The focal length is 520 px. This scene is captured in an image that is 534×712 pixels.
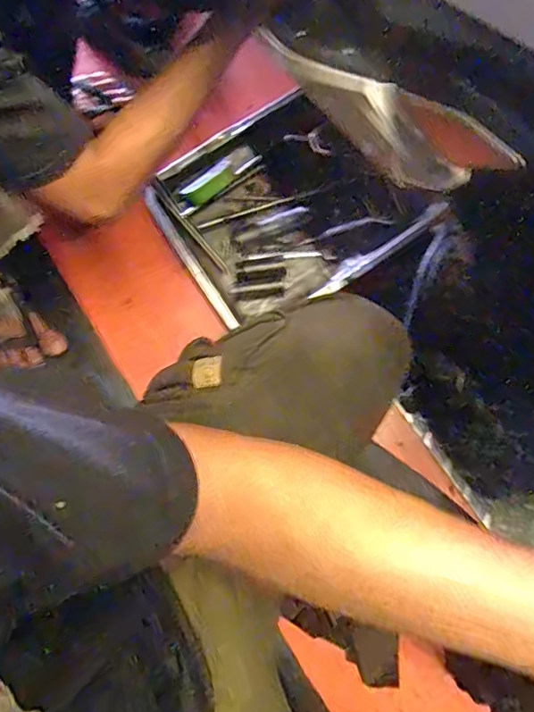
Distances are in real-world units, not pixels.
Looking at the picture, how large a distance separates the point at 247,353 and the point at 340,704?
50.9 centimetres

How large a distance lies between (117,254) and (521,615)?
60.9 centimetres

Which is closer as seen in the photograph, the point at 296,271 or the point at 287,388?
the point at 287,388

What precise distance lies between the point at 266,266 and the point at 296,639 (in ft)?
1.63

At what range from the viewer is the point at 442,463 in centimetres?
77.3

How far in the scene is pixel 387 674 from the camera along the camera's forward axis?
75.0 centimetres

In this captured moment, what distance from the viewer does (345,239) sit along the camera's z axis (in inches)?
30.80

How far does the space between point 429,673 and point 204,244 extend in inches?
25.00

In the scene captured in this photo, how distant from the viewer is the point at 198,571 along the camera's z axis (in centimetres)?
43.5

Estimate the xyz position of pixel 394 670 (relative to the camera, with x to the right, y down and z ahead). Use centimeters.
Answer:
(16.3, 39.8, 74.9)

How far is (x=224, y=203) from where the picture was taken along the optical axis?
0.76 meters

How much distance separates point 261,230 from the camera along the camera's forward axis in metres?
0.77

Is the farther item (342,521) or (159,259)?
(159,259)

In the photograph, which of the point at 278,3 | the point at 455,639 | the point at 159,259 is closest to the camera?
the point at 455,639

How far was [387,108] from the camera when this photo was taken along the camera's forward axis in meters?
0.41

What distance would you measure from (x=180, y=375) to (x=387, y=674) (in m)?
0.51

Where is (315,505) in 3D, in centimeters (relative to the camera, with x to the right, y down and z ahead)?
(2.7, 8.1, 30.8)

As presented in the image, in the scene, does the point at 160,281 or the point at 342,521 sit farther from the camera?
the point at 160,281

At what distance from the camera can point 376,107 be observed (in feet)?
1.34

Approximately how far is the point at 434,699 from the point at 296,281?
55.9 centimetres

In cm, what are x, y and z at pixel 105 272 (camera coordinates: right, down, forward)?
(-23.0, -12.1, 73.2)

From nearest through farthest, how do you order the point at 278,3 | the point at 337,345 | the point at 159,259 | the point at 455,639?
the point at 455,639 < the point at 278,3 < the point at 337,345 < the point at 159,259

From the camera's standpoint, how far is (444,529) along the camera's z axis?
0.30 m
